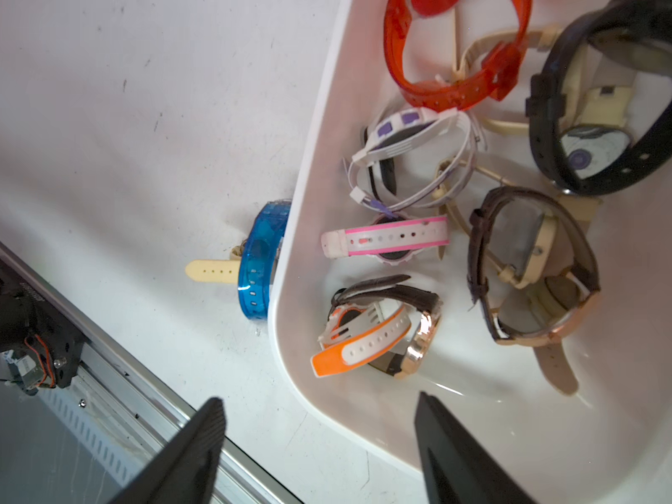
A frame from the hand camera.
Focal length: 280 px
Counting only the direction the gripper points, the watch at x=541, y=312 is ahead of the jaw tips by 5.4 cm.
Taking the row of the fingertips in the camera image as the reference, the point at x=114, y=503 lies below it.
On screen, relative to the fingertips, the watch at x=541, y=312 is higher.
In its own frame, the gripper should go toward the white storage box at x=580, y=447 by 11.4 cm right and 4.2 cm down.
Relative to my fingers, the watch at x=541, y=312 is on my right.
